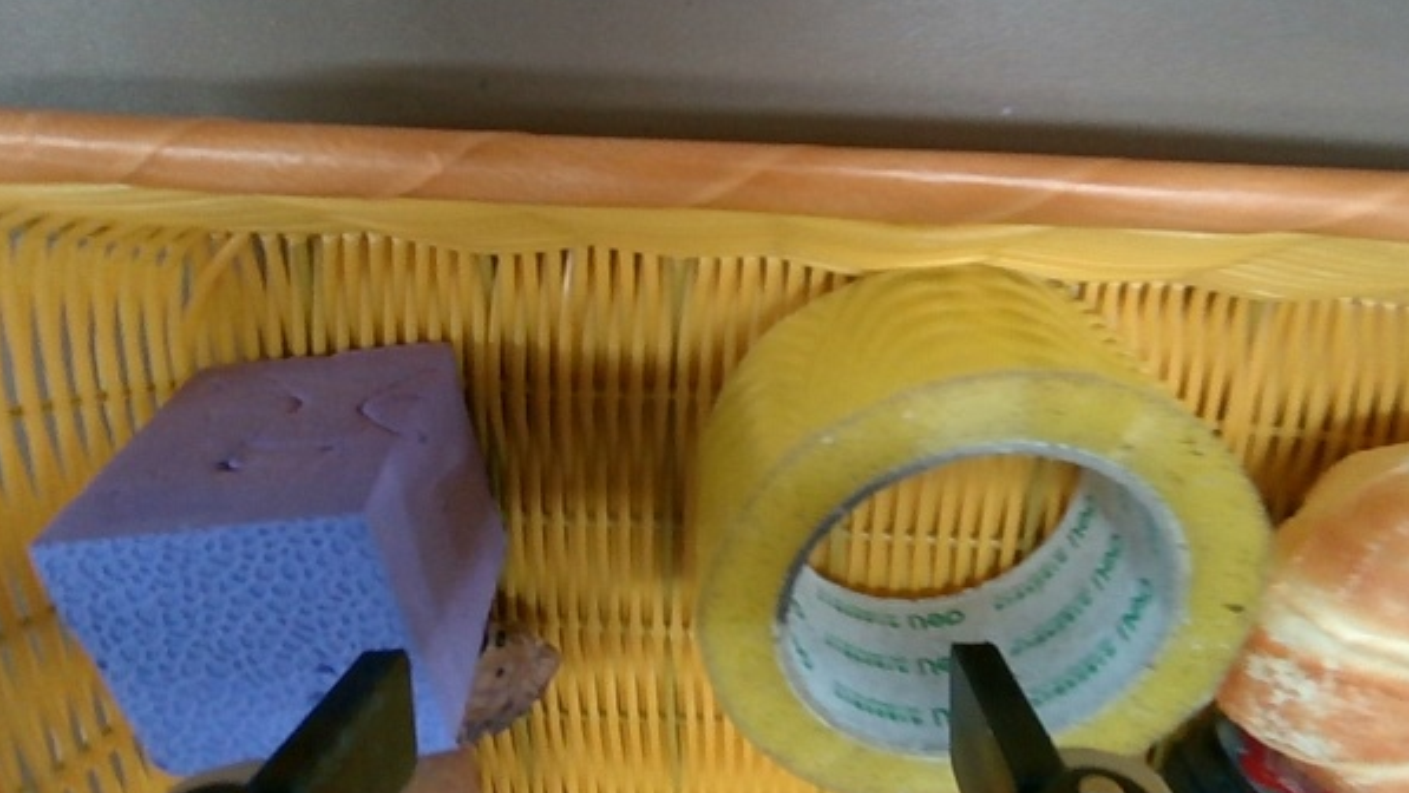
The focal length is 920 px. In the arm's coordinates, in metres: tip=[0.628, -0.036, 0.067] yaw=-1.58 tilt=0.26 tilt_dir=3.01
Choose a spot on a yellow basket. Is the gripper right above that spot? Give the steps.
Yellow basket: at (1313, 305)
Where the gripper would land: (688, 616)
Gap right in the picture ≈ 0.139 m
Gap up in the picture ≈ 0.044 m
Picture right, in the arm's axes = (cos(yaw), sin(yaw)) = (cos(-1.58), sin(-1.58)) = (-0.009, -1.000)
Picture up, in the arm's axes = (-sin(yaw), cos(yaw)) = (1.000, -0.009)
Move = gap right · picture right + gap up · picture up = 0.139 · (-0.009, -1.000) + 0.044 · (1.000, -0.009) = (0.043, -0.139) m
Goal = tip + move = (0.628, -0.036) + (0.043, -0.139) = (0.671, -0.175) m
Length of the move = √(0.043² + (-0.139)²) = 0.145 m
Lined up (within 0.02 m)? 0.145 ≥ 0.02, so no
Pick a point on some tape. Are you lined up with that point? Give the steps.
Tape: at (909, 371)
Where the gripper would land: (688, 616)
Gap right in the picture ≈ 0.041 m
Gap up in the picture ≈ 0.049 m
Picture right, in the arm's axes = (cos(yaw), sin(yaw)) = (cos(-1.58), sin(-1.58)) = (-0.009, -1.000)
Picture up, in the arm's axes = (-sin(yaw), cos(yaw)) = (1.000, -0.009)
Move = gap right · picture right + gap up · picture up = 0.041 · (-0.009, -1.000) + 0.049 · (1.000, -0.009) = (0.049, -0.041) m
Goal = tip + move = (0.628, -0.036) + (0.049, -0.041) = (0.677, -0.077) m
Length of the move = √(0.049² + (-0.041)²) = 0.064 m
Lined up (within 0.02 m)? 0.064 ≥ 0.02, so no
